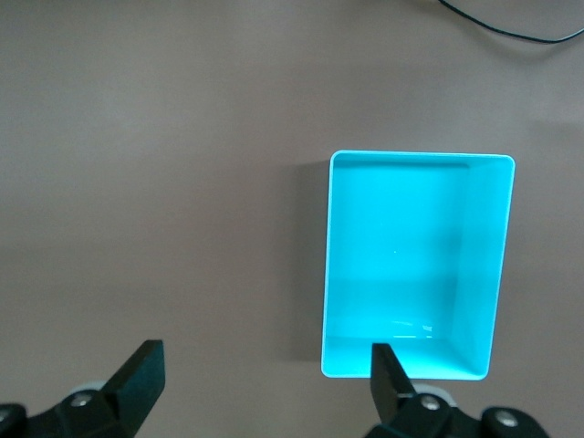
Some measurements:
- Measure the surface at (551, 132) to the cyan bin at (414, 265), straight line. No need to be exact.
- About 30 cm
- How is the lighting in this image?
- The lighting is soft, with a faint shadow to the left of the bin.
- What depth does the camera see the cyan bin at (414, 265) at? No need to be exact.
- About 58 cm
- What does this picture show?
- An empty bright blue bin sits on a plain grey surface, with two black gripper fingers at the bottom edge and a dark cable at the top right.
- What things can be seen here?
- Blue bin, dark cable, black gripper fingers, grey surface
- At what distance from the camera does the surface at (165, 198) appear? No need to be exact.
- About 56 cm
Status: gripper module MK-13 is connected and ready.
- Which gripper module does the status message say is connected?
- The connected gripper module is MK-13.
